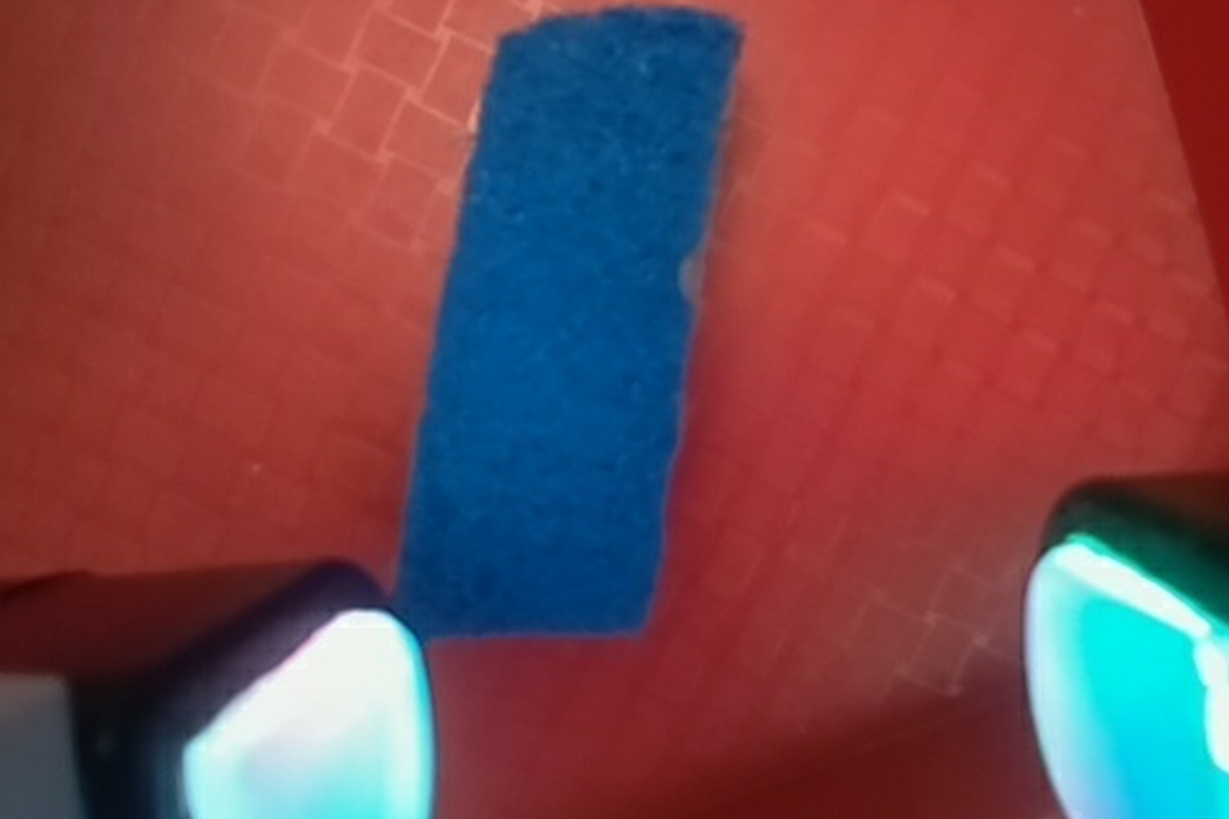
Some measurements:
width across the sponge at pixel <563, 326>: 26 millimetres.
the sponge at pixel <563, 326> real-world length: 67 millimetres.
